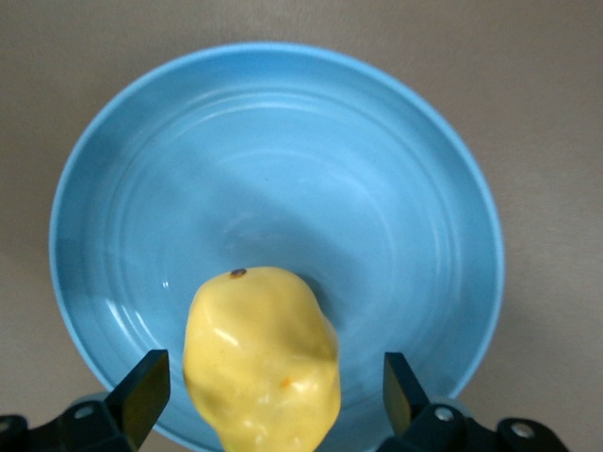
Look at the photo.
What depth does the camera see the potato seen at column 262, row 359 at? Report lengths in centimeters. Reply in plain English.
It's about 13.3 cm away.

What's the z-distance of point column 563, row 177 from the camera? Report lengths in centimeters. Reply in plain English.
Roughly 16.5 cm from the viewpoint.

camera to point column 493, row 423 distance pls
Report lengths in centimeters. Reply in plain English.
Roughly 20.0 cm.

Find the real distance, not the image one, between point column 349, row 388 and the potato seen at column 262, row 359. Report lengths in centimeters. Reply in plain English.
7.5 cm or so.

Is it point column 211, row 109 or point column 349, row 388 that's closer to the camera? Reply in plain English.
Closer: point column 211, row 109

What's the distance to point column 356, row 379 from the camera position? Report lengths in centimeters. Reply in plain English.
It's about 18.6 cm away.

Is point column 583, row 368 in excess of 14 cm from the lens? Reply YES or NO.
YES

